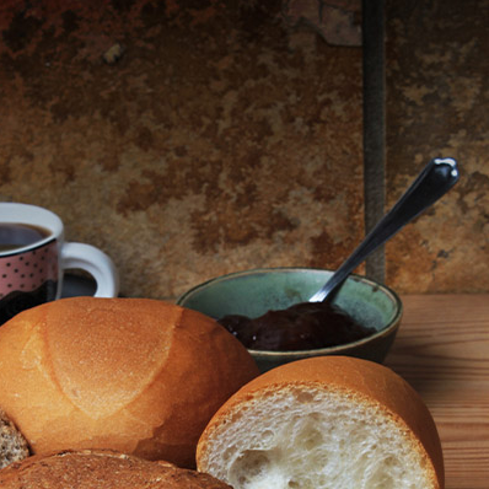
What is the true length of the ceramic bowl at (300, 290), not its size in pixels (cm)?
10.1
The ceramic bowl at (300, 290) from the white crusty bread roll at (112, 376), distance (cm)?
16.3
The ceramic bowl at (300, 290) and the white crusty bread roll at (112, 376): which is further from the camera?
ceramic bowl
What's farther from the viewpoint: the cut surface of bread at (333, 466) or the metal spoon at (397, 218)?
metal spoon
